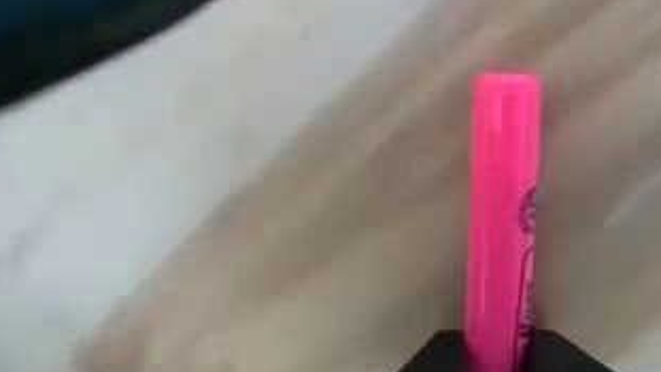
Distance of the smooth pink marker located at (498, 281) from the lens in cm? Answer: Roughly 8.9cm from the viewpoint.
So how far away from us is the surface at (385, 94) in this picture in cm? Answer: I'd say 9.6cm.
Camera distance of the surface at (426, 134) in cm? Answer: Depth: 9.6cm.
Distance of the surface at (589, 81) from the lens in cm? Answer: The camera is 8.9cm from the surface at (589, 81).
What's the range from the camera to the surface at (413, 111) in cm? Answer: That's 9.5cm.
